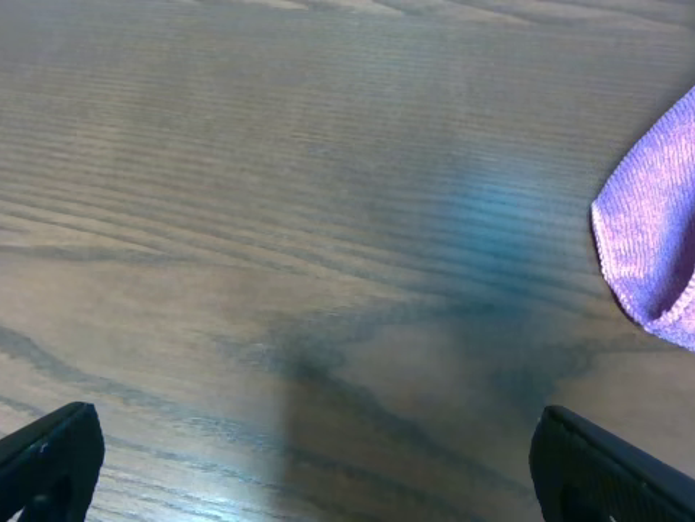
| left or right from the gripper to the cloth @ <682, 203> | Right. |
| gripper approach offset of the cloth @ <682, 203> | 13.2 cm. |
